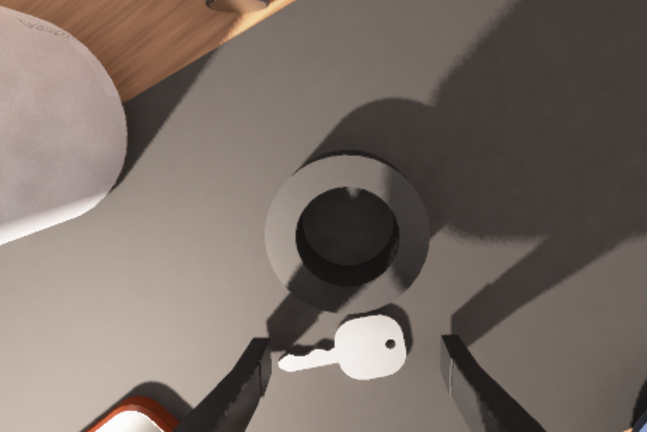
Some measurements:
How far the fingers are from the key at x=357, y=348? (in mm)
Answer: 2 millimetres.
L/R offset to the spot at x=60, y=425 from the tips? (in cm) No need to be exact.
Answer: 12 centimetres left.
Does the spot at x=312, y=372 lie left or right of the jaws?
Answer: Left.
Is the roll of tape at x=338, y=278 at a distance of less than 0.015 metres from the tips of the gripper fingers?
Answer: No.
